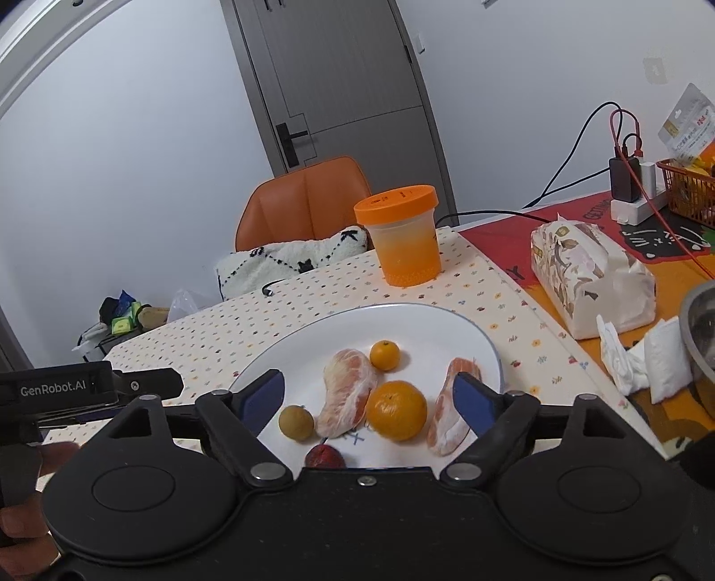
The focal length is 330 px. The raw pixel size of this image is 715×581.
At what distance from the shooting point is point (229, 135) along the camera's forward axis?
1.452m

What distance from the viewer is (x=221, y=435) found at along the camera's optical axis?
6.7 centimetres

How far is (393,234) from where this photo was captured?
1.236ft

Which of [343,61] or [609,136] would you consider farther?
[343,61]

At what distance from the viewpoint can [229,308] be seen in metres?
0.523

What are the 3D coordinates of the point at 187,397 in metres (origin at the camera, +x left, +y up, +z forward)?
(0.197, -0.112, 0.318)

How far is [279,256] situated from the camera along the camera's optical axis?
883 millimetres

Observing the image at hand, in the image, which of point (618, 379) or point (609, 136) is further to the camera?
point (609, 136)

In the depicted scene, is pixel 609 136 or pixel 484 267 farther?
pixel 609 136

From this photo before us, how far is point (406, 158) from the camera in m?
1.640

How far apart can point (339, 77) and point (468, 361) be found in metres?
1.673

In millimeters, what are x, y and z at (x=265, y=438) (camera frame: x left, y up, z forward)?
(78, -109, 231)

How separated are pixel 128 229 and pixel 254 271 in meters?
1.261

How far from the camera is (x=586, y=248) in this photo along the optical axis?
22.8 cm

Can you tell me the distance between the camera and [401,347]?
276 millimetres

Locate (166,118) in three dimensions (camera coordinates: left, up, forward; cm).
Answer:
(105.5, 92.8, 133.6)

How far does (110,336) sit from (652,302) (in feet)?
7.307

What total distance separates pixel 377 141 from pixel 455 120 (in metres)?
0.426

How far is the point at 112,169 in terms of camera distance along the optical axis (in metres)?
1.364

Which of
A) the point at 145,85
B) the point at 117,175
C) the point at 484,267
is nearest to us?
the point at 484,267

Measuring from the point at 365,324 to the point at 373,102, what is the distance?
1.564m

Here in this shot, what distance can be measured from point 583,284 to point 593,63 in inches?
27.03

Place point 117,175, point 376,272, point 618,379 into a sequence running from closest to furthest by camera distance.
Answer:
1. point 618,379
2. point 376,272
3. point 117,175
